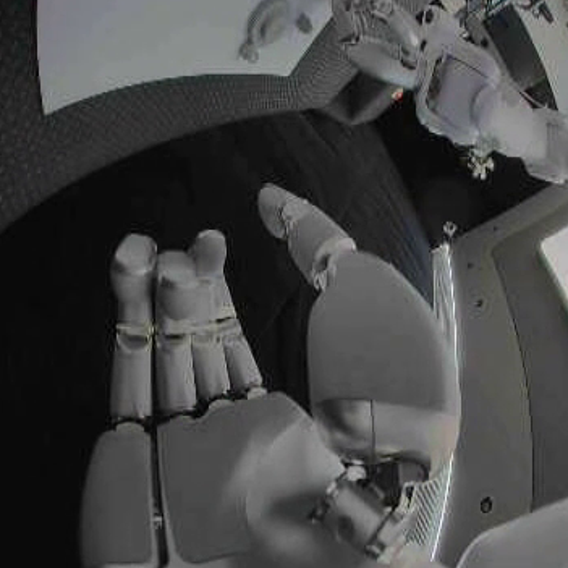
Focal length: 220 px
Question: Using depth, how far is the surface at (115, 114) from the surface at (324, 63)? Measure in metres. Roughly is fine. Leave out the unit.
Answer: 0.4

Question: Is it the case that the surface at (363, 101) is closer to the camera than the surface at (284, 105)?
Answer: no

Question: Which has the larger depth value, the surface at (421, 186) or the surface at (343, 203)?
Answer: surface at (421, 186)

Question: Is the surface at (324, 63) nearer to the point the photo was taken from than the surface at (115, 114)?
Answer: no

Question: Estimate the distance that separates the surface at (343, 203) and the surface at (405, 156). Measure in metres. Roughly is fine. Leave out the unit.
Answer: 1.8

